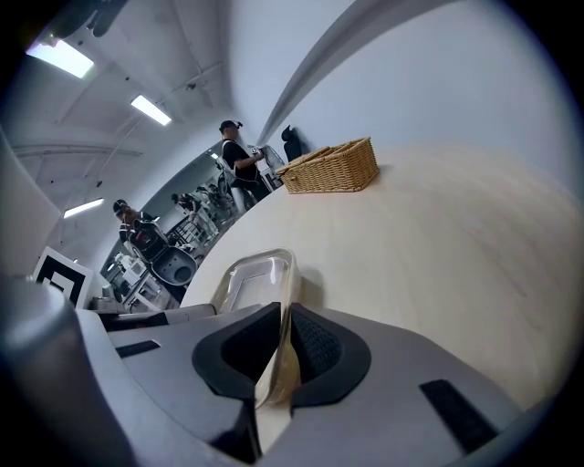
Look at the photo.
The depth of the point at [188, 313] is 5.3 inches.
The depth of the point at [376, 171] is 11.6 inches.
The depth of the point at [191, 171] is 135.2 inches.
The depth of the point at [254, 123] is 87.4 inches.
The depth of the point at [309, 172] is 13.7 inches.
